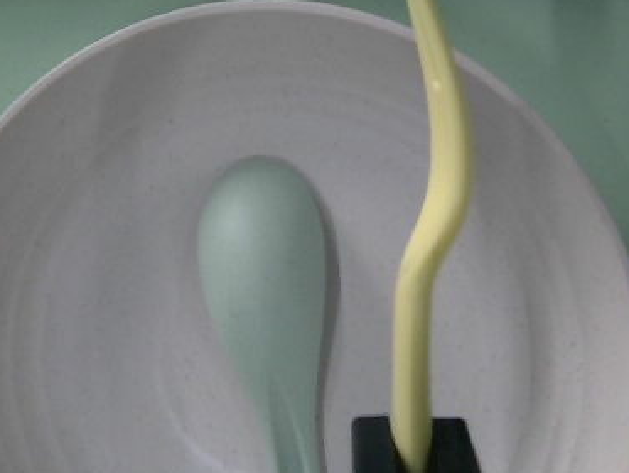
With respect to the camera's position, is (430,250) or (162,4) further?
(162,4)

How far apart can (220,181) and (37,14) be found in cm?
7.9

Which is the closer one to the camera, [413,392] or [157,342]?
[413,392]

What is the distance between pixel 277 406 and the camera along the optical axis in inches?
8.68

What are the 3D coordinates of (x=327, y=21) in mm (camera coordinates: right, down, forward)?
(4, -56, 202)

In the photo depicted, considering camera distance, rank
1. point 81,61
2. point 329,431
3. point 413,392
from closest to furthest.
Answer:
1. point 413,392
2. point 81,61
3. point 329,431

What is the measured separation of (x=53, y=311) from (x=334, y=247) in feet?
0.280

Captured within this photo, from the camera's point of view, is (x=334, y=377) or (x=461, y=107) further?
(x=334, y=377)

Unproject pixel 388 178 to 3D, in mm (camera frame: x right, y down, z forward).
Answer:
(21, -16, 220)

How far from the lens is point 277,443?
226mm

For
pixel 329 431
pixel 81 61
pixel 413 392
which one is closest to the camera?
pixel 413 392

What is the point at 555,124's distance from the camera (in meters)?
0.220

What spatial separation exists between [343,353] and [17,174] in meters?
0.104

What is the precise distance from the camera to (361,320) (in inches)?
8.89

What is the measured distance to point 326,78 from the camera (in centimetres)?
21.5

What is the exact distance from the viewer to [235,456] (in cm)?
23.7

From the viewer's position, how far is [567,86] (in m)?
0.219

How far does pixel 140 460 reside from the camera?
0.789ft

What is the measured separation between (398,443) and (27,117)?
134 millimetres

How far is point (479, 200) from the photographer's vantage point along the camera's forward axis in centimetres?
21.7

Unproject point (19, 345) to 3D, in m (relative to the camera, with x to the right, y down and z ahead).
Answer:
(-0.086, 0.032, 0.235)

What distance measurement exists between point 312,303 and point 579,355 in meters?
0.073

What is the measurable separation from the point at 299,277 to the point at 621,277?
0.084 m
